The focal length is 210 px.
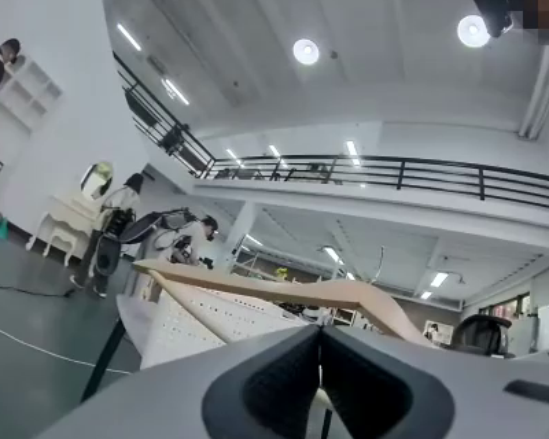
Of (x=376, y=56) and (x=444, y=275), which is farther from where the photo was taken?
(x=376, y=56)

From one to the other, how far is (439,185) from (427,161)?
475 millimetres

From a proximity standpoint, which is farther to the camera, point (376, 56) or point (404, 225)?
point (376, 56)

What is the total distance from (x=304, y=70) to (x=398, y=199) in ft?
14.198

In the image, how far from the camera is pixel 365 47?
11.487 feet

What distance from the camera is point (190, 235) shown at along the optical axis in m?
2.147

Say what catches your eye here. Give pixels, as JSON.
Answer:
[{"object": "hanger", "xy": [282, 287]}]

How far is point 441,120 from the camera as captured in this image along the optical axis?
3111 mm

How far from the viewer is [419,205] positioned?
2440 millimetres

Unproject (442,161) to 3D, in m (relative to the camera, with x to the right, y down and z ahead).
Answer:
(2.737, -1.011, 2.675)

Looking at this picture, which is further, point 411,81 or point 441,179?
point 411,81

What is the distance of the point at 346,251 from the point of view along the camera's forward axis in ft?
16.097

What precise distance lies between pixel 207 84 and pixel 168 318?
25.466 feet

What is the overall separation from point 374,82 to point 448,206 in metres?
3.717

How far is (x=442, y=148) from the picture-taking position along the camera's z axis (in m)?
2.987

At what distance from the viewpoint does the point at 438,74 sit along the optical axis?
3.060 metres

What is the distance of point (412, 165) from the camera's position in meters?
3.077

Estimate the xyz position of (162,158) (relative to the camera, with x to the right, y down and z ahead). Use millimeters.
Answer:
(-2753, -1475, 4821)
